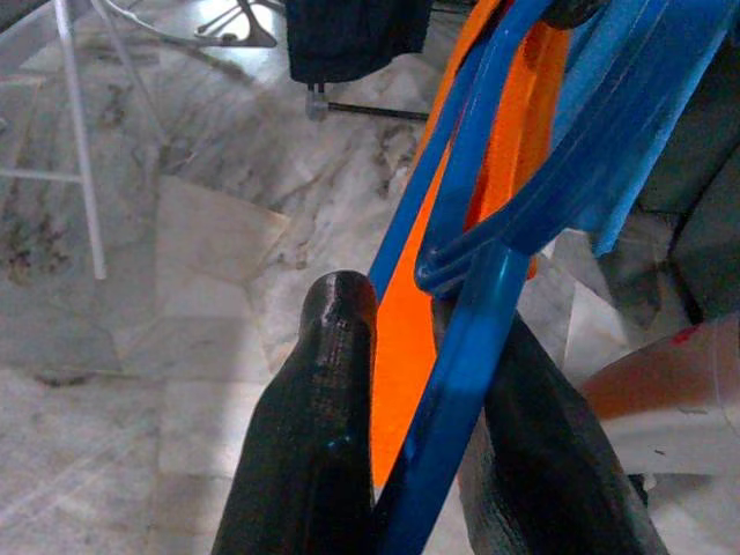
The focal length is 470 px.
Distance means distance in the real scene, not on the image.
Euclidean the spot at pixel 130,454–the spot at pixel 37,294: 37.5 cm
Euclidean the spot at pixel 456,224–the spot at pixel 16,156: 130.2 cm
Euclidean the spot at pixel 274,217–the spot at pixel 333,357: 99.3 cm
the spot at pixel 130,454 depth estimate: 71.6 cm
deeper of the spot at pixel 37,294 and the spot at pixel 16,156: the spot at pixel 16,156
